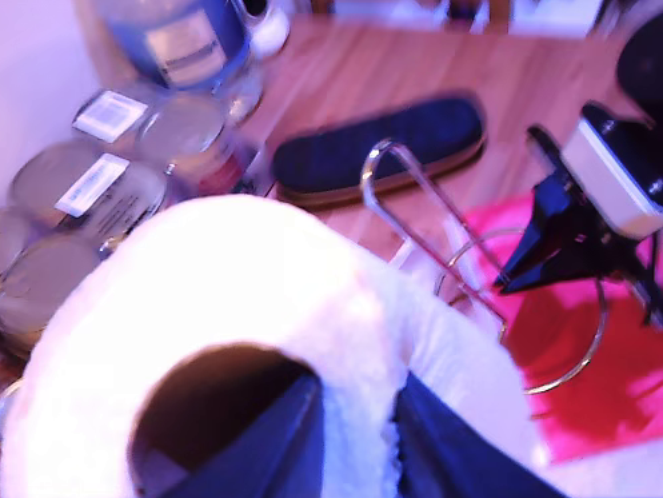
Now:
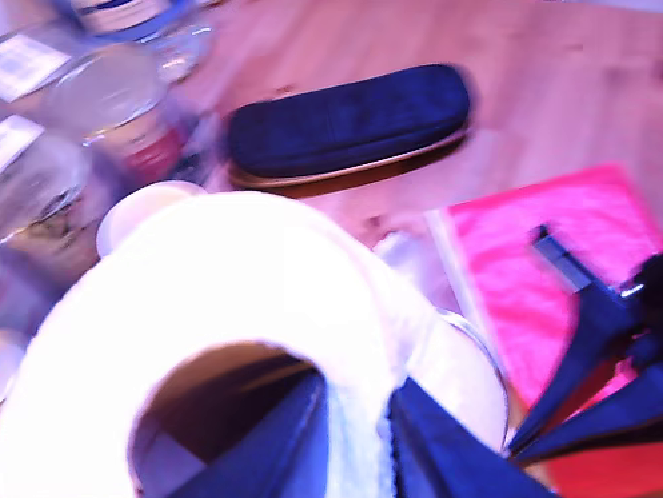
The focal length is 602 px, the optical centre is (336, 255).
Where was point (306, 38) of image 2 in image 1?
[344, 79]
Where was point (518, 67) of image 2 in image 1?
[526, 93]
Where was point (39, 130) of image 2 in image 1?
[125, 163]
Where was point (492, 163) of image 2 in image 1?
[501, 175]
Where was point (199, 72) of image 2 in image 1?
[256, 113]
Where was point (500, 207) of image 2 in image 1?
[507, 211]
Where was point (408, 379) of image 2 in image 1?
moved
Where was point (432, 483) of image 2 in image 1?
on the gripper
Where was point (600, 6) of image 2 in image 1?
[602, 35]
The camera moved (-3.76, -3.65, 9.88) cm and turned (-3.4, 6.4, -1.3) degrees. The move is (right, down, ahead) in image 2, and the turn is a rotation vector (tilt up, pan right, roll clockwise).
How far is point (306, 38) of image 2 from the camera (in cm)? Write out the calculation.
In image 1: (344, 79)
Lens distortion: small
With the camera's turn undone = (344, 79) rotated by (3.4, -6.4, 1.3) degrees = (281, 38)
Shift in x = 281 - 306 = -25 px
Pixels from centre = 281 - 336 = -55 px
Depth = (focal length * move right - pixels from centre * move ahead) / shift = (602 * (-3.76) - (-55) * 9.88) / (-25) = (-2263.52 - (-543.4)) / (-25) = -1720.12 / (-25) = 68.8 cm
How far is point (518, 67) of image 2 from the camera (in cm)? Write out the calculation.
In image 1: (526, 93)
Lens distortion: small
With the camera's turn undone = (526, 93) rotated by (3.4, -6.4, 1.3) degrees = (461, 63)
Shift in x = 461 - 518 = -57 px
Pixels from centre = 461 - 336 = 125 px
Depth = (focal length * move right - pixels from centre * move ahead) / shift = (602 * (-3.76) - 125 * 9.88) / (-57) = (-2263.52 - 1235) / (-57) = -3498.52 / (-57) = 61.4 cm
